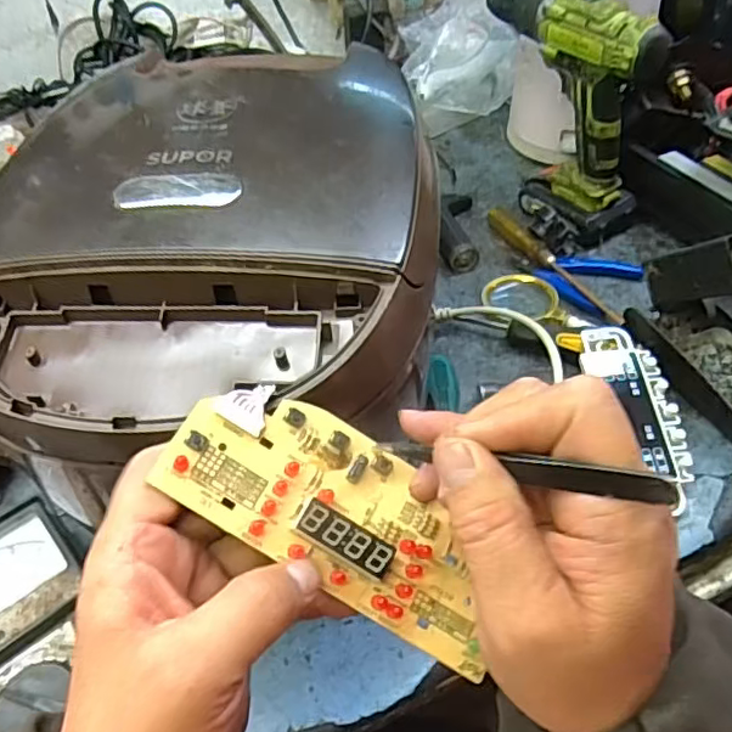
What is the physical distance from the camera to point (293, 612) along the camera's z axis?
0.806 feet

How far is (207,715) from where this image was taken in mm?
217

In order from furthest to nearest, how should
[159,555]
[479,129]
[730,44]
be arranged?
[479,129]
[730,44]
[159,555]

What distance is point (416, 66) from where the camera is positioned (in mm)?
871

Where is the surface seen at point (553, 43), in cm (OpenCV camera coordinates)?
(17.1, -29.5, 62.5)

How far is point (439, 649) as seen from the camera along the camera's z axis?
0.913 feet

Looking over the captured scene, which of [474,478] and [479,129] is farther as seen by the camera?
[479,129]

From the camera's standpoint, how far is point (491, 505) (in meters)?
0.221

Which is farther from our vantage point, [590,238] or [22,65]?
[22,65]

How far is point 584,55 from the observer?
0.605m

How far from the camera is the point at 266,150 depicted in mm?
366

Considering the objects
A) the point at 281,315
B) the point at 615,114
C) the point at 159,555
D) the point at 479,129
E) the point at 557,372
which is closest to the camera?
the point at 159,555

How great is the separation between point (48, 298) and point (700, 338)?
20.01 inches

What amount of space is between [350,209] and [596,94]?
40.0 cm

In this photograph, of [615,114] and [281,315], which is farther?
[615,114]

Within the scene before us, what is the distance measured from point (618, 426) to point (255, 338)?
0.582 feet

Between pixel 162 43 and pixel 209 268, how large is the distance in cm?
62.7

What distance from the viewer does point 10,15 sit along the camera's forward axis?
80.1 centimetres

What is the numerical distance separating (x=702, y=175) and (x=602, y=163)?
0.316ft

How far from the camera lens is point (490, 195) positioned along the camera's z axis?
0.788 metres

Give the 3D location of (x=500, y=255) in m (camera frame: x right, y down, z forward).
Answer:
(0.139, -0.114, 0.712)

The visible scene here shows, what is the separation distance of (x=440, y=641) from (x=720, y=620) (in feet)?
0.366

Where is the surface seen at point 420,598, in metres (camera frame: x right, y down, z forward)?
(0.022, 0.095, 0.283)
